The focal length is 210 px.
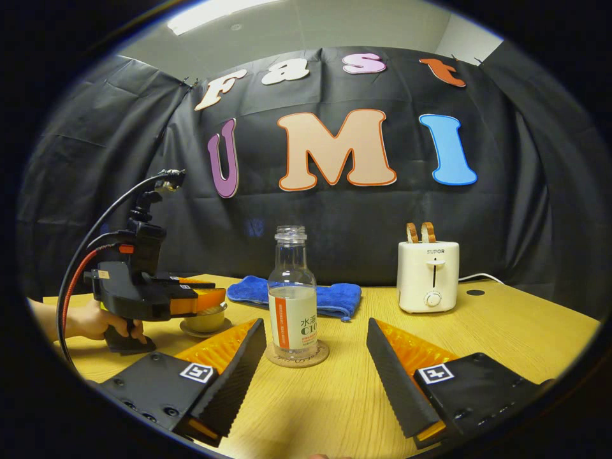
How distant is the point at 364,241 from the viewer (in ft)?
1.968

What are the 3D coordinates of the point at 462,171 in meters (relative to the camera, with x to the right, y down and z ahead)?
(0.487, -0.216, 0.483)

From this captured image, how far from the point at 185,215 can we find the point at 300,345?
0.847 m

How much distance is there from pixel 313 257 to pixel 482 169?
667mm

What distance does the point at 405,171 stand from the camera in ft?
1.798

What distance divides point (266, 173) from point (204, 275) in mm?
547

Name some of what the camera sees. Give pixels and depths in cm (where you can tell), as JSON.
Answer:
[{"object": "teacup", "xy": [206, 319], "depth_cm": 27.6}, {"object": "tabletop", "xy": [499, 331]}]

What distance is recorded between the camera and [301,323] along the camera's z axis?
232mm

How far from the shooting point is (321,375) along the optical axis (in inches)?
7.92

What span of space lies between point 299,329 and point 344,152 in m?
0.568

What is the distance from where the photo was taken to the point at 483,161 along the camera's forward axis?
45.0 centimetres

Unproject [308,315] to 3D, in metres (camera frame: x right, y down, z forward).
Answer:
(0.002, 0.122, 0.237)

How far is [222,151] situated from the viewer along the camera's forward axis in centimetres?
71.7

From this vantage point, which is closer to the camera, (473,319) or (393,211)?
(473,319)

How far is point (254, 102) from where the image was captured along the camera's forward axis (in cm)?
70.3

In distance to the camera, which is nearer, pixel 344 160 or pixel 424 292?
pixel 424 292

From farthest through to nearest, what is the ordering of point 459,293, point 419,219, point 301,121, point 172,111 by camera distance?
point 172,111, point 301,121, point 419,219, point 459,293

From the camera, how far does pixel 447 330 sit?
258mm
